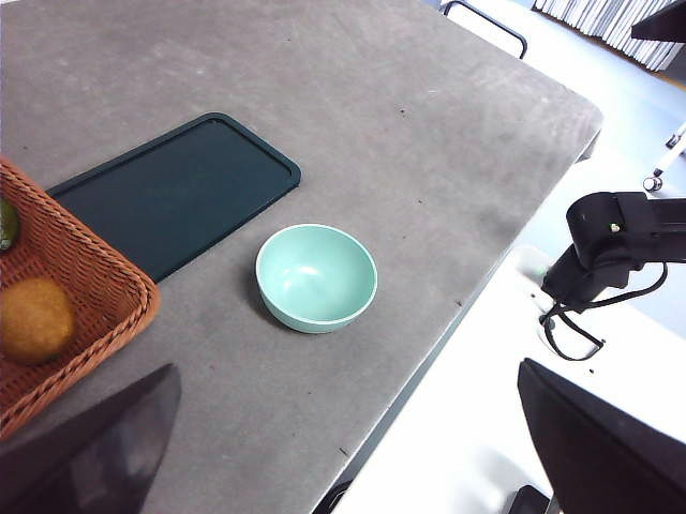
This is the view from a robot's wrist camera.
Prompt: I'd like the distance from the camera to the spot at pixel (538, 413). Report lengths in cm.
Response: 10.9

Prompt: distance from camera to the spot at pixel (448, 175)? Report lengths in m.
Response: 0.702

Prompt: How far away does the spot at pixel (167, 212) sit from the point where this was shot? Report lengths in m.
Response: 0.541

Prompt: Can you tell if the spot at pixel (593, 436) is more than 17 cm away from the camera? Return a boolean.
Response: false

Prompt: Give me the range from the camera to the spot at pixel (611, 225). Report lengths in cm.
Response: 49.2

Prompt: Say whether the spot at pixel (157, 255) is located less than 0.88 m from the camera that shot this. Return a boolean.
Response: true

